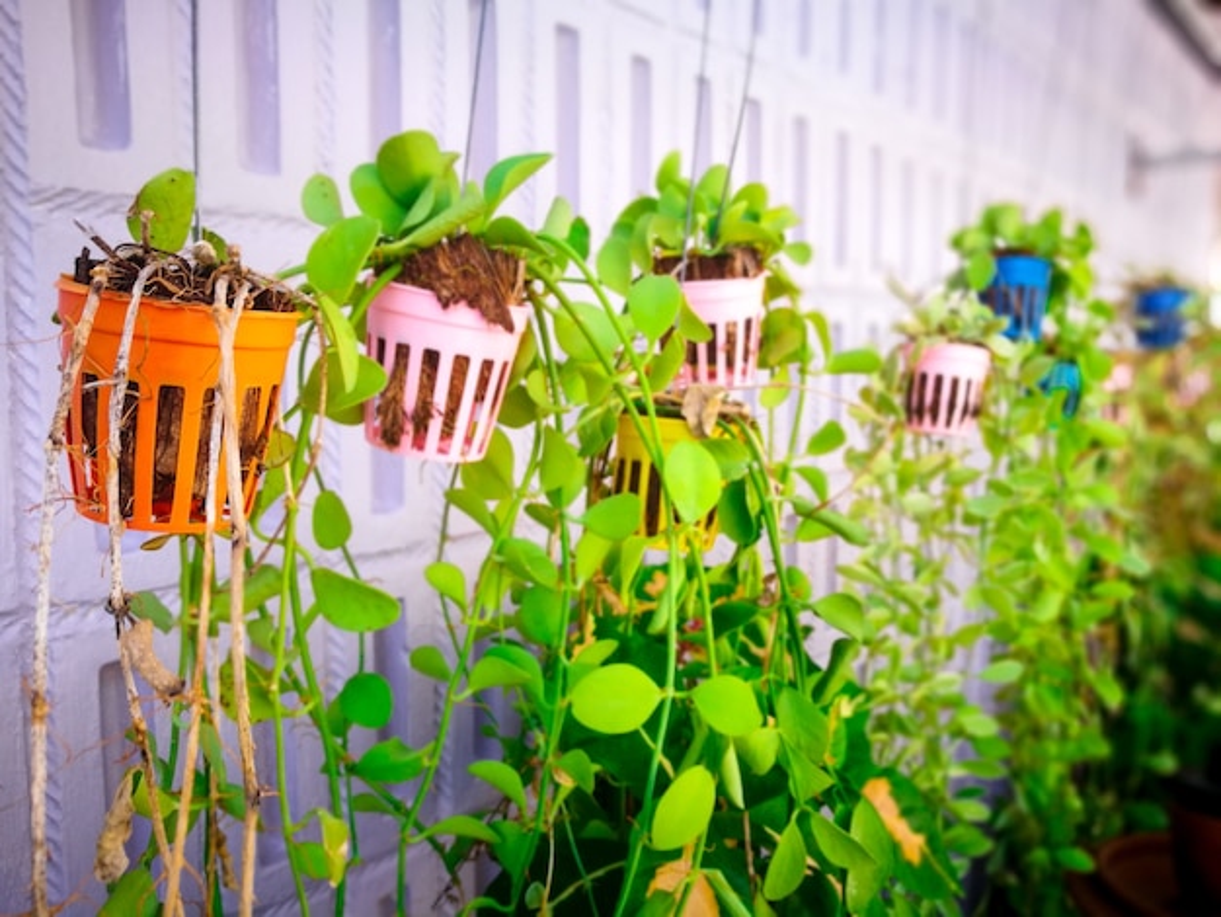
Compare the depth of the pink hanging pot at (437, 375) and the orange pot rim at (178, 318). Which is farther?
pink hanging pot
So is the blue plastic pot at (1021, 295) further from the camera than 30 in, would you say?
Yes
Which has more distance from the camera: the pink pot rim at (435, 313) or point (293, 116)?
point (293, 116)
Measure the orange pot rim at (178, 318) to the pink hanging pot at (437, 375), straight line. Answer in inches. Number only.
6.3
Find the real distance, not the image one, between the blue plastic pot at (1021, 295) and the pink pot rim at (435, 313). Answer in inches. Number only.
31.7
